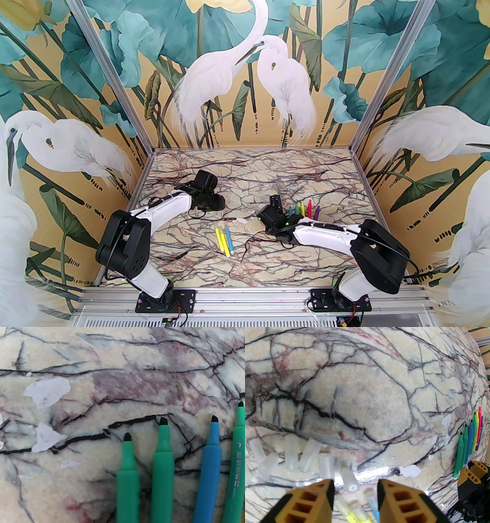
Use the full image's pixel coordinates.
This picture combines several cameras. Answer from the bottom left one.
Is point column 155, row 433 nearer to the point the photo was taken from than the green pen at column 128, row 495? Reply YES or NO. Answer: NO.
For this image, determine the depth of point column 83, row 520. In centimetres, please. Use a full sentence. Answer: From the viewpoint of this photo, point column 83, row 520 is 12.7 centimetres away.
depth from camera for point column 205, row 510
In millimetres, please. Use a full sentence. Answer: Along the camera's viewing axis, point column 205, row 510 is 126 millimetres out.
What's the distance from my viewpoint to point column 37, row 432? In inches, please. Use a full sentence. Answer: The estimated depth of point column 37, row 432 from the camera is 5.5 inches.
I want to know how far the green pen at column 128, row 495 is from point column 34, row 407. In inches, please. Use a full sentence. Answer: In the real scene, the green pen at column 128, row 495 and point column 34, row 407 are separated by 3.6 inches, point to point.
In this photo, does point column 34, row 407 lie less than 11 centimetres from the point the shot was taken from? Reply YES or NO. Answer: NO.
